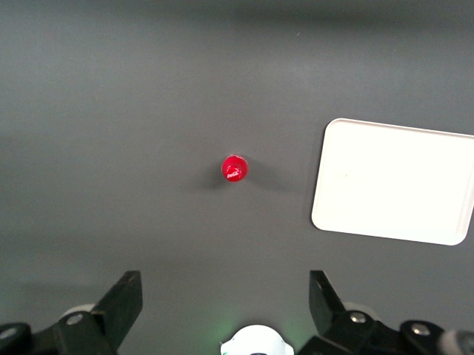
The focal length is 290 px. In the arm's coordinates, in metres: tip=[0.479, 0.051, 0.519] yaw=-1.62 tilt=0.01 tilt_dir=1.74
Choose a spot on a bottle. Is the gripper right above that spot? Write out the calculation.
Bottle: at (234, 169)
Where the gripper would land: (239, 172)
Gap right in the picture ~ -0.005 m
Gap up in the picture ~ 0.024 m
Picture right, in the arm's axes = (cos(yaw), sin(yaw)) = (cos(-1.62), sin(-1.62)) = (-0.049, -0.999)
Picture up, in the arm's axes = (-sin(yaw), cos(yaw)) = (0.999, -0.049)
Move = gap right * picture right + gap up * picture up = -0.005 * (-0.049, -0.999) + 0.024 * (0.999, -0.049) = (0.024, 0.004) m
Goal = tip + move = (0.479, 0.051) + (0.024, 0.004) = (0.503, 0.055) m
Length of the move = sqrt(0.024**2 + 0.004**2) = 0.024 m
Lined up (within 0.02 m)? 0.024 >= 0.02, so no
